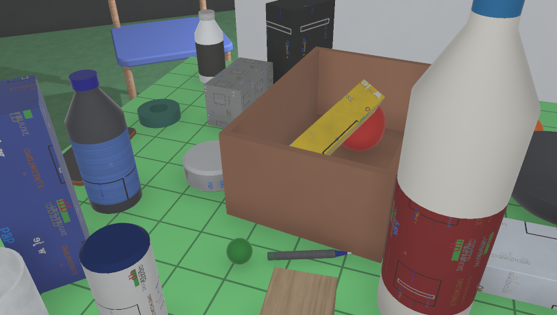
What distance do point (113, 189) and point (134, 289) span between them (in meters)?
0.241

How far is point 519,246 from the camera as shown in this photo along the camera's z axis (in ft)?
1.541

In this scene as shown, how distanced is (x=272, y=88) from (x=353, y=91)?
0.107 meters

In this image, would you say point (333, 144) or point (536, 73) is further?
point (536, 73)

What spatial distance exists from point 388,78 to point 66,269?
511 millimetres

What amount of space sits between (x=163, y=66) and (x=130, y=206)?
2.305m

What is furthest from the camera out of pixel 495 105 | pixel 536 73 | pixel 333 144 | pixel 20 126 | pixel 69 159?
pixel 536 73

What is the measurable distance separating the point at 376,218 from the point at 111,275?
26.8cm

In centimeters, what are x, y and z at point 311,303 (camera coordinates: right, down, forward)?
(2.8, 12.6, 38.9)

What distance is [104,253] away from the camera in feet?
1.113

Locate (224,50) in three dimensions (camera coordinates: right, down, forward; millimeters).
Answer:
(-206, -414, 1739)

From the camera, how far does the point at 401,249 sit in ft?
1.264

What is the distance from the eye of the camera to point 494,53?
0.287m

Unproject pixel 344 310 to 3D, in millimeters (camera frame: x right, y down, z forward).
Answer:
(66, 154, 454)

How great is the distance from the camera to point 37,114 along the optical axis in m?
0.382

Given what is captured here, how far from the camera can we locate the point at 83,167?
1.783 feet

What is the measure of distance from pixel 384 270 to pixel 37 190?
33.1 centimetres

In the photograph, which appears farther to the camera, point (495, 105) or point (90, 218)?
point (90, 218)

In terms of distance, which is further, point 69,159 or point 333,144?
point 69,159

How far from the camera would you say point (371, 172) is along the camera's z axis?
44.6 centimetres

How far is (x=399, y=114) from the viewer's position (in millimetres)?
721

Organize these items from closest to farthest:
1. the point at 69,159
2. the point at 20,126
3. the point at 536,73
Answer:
the point at 20,126 < the point at 69,159 < the point at 536,73

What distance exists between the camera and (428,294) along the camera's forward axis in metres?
0.387
